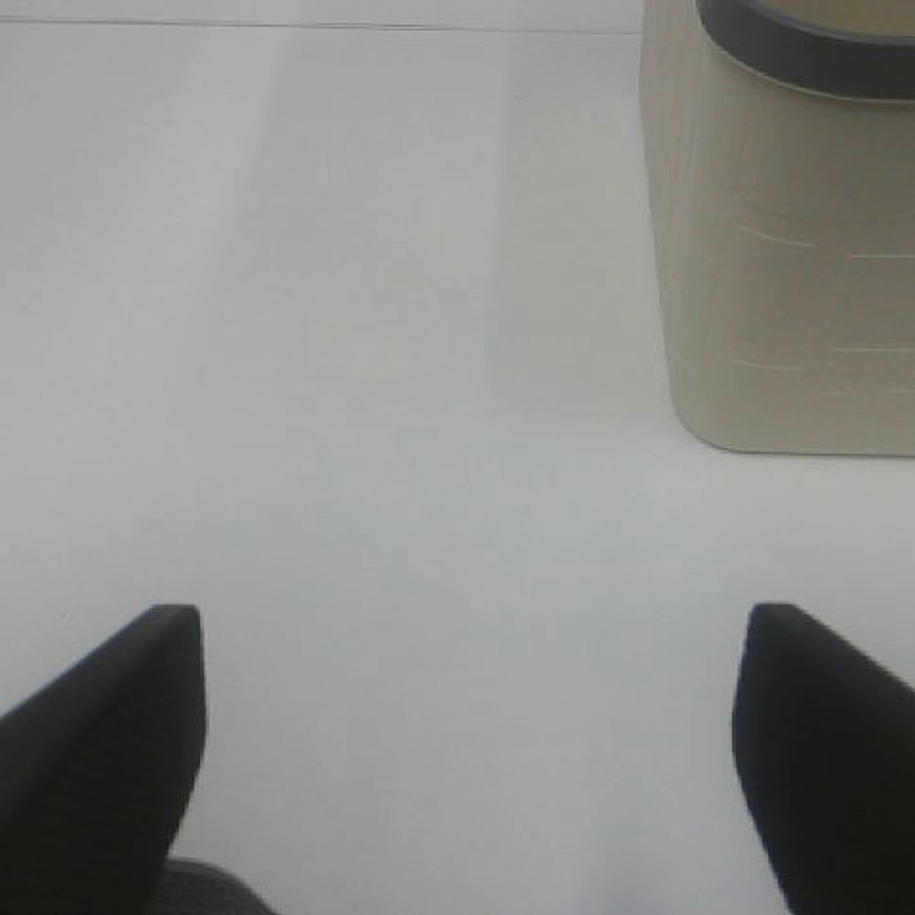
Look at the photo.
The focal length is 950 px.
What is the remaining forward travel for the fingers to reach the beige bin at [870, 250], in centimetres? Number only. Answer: 23.2
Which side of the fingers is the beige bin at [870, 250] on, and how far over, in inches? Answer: right 5.7
